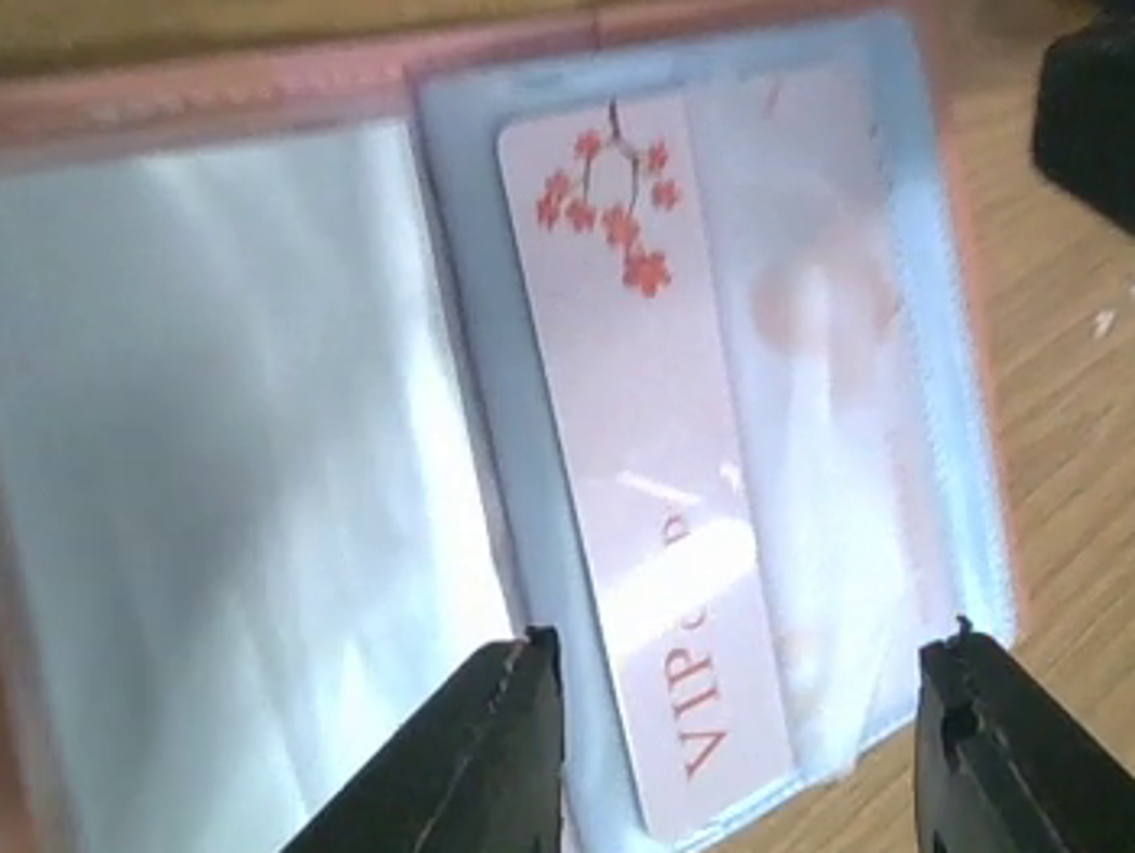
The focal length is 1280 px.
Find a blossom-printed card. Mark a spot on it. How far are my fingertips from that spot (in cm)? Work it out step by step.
Where the fingertips would meet: at (738, 716), depth ≈ 9.5 cm
Blossom-printed card: at (598, 180), depth ≈ 14.5 cm
Forward = object depth - fingertip depth = 14.5 - 9.5 = 5.0 cm
Right of the fingertips ≈ -1.6 cm
Down from the fingertips ≈ -4.3 cm
Straight-line distance = sqrt(forward^2 + right^2 + down^2) = sqrt(5.0^2 + (-1.6)^2 + (-4.3)^2) = 6.8 cm
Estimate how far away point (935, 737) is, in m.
0.09
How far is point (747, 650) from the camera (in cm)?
15.9
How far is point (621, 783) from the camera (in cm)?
14.8
